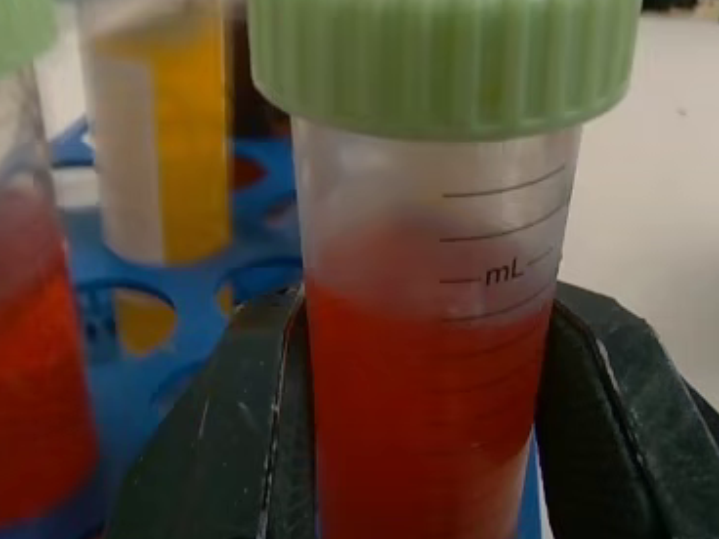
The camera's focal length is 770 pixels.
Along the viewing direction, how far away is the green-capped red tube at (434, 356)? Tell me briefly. Roughly 7.9 centimeters.
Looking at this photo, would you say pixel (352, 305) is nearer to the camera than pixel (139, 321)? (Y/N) Y
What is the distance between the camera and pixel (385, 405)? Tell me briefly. About 8.3 centimeters.
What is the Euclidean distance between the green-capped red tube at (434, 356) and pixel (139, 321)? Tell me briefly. About 10.6 centimeters.
